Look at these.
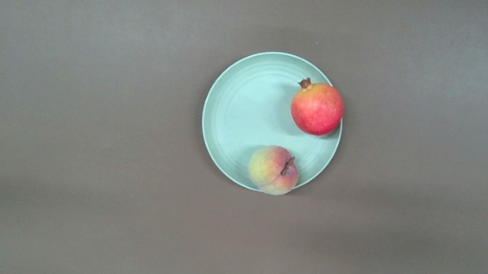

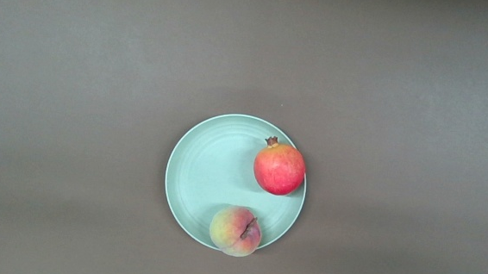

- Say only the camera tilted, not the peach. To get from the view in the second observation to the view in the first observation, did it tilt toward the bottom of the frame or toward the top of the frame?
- Toward the bottom of the frame
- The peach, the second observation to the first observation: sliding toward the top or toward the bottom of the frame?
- Toward the top
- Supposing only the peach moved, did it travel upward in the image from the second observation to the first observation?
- Yes
